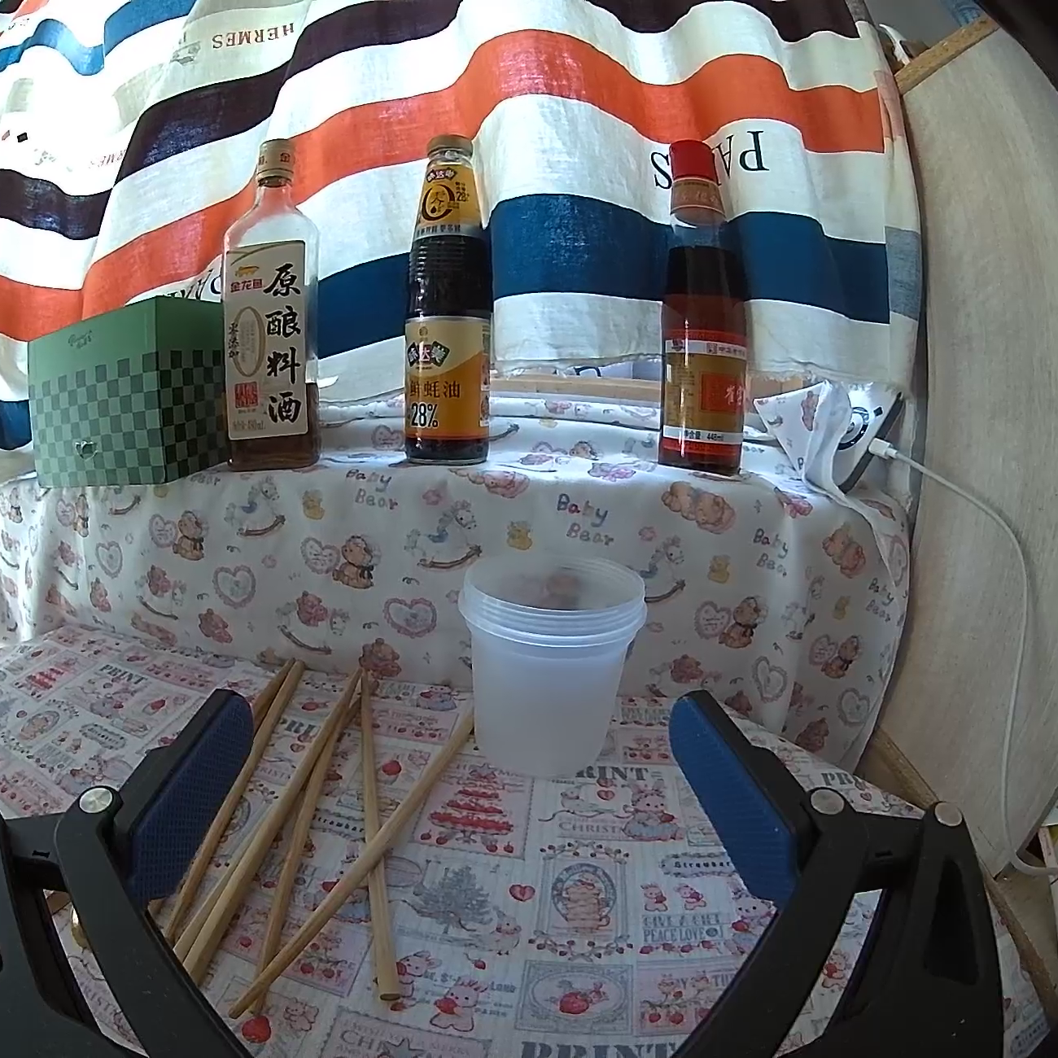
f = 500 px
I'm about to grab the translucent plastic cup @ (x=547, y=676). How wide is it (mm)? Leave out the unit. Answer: 78
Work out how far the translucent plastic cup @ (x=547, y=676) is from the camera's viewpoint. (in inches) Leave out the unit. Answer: 8.9
